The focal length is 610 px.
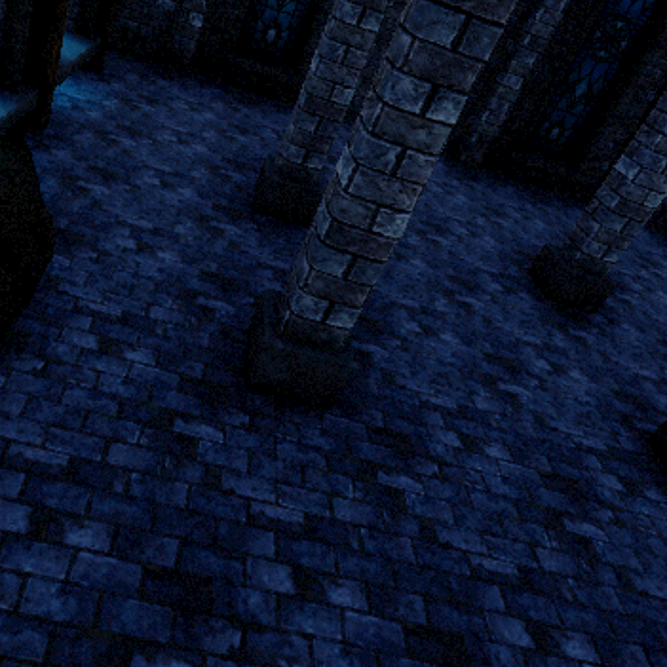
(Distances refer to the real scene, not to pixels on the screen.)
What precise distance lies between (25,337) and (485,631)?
3.49 meters

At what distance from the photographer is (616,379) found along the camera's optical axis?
734 centimetres

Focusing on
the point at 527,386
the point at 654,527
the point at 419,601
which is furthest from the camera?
the point at 527,386

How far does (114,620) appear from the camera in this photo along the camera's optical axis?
3107 mm

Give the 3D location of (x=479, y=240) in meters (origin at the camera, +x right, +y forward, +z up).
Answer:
(2.09, 9.22, 1.44)

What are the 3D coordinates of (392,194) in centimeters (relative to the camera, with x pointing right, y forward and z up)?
(36, 390, 91)

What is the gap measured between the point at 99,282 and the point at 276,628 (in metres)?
2.98

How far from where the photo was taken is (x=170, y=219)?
622cm

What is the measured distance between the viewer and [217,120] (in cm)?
914

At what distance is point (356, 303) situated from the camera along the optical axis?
4.42 meters

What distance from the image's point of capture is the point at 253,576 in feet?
11.9

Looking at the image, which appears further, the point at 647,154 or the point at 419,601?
the point at 647,154

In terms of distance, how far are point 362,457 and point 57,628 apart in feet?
7.71

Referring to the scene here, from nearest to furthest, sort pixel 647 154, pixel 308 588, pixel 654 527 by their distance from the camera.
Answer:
pixel 308 588, pixel 654 527, pixel 647 154

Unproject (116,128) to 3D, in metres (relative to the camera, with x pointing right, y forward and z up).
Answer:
(-2.89, 7.49, 2.74)

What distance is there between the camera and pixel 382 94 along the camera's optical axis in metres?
3.59

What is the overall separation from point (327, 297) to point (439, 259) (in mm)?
4063

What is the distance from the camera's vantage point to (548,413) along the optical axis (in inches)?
245

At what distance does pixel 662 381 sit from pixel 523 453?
10.2 ft

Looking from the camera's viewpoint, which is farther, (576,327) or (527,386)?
(576,327)

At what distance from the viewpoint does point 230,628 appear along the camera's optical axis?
132 inches

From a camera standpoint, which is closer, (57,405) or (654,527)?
(57,405)

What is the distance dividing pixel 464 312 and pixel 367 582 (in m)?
3.89
